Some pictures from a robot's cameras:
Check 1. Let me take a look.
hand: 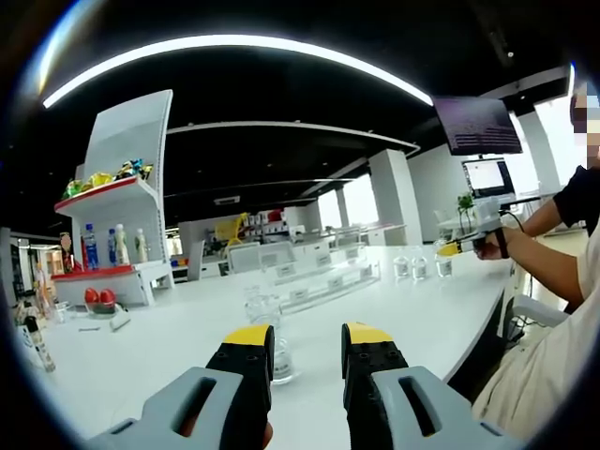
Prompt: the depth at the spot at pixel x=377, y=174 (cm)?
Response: 471.8

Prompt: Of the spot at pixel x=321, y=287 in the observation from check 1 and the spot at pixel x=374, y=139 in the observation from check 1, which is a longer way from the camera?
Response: spot at pixel x=374, y=139 in the observation from check 1

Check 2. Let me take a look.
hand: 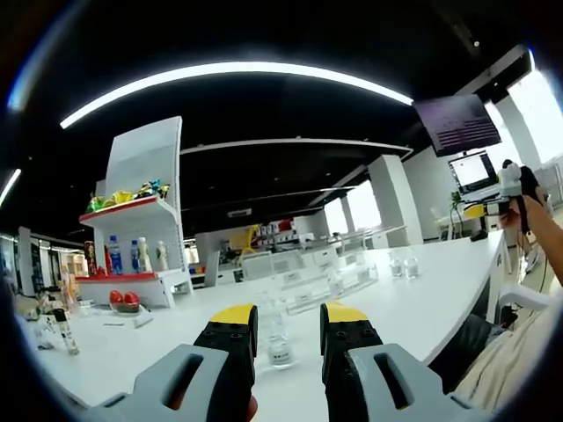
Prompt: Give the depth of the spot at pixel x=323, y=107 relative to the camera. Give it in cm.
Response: 267.9

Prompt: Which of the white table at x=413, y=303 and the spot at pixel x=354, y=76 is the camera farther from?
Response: spot at pixel x=354, y=76

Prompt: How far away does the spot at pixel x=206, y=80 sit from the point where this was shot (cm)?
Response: 170.9

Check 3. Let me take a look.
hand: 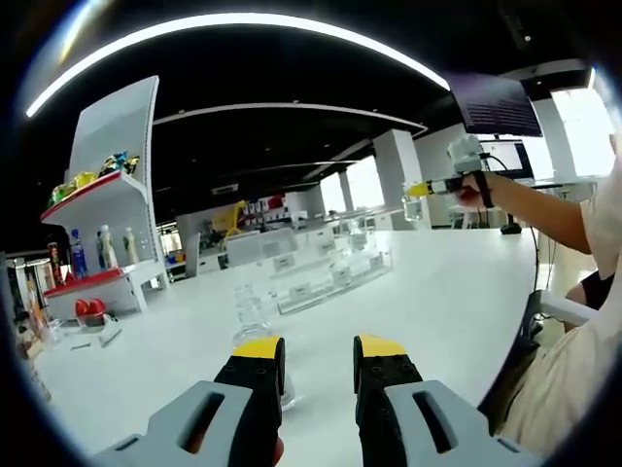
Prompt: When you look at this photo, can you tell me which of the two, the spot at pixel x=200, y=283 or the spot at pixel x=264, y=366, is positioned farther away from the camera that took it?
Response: spot at pixel x=200, y=283

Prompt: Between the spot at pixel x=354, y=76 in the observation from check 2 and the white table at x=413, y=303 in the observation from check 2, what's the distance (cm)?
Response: 233.8

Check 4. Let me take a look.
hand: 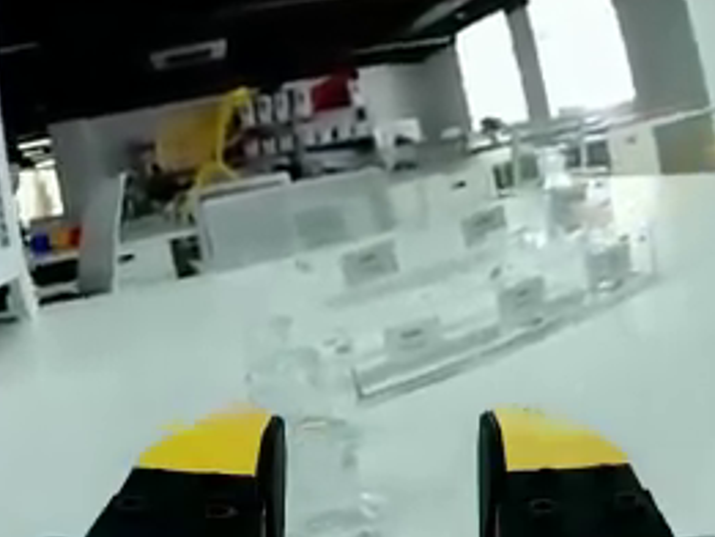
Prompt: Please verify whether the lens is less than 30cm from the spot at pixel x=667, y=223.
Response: Nope.

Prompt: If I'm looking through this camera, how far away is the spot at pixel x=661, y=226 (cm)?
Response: 75.5

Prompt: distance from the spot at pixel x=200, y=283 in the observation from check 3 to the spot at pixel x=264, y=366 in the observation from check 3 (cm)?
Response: 93.2

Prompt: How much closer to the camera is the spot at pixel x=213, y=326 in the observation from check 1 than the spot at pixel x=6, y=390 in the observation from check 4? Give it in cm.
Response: 18.6

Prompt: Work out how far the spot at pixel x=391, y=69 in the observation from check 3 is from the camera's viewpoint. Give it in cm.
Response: 218.2

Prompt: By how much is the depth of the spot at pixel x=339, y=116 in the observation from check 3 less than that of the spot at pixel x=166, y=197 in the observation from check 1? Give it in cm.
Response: 109.2

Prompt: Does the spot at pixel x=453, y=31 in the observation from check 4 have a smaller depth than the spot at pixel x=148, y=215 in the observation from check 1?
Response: Nope.

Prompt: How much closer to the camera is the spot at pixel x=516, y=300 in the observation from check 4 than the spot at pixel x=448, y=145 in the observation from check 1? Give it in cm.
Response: 22.6

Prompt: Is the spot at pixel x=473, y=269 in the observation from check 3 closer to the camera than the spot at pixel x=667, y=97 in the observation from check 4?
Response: Yep.

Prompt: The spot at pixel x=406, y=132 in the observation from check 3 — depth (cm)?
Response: 423.1

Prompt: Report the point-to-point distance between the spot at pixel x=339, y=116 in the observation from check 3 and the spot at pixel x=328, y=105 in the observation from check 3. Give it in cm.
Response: 57.8

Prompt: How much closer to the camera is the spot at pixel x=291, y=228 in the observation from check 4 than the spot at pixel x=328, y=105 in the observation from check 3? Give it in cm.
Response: 156.4

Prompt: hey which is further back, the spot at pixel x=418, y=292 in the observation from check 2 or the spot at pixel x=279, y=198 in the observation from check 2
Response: spot at pixel x=279, y=198 in the observation from check 2

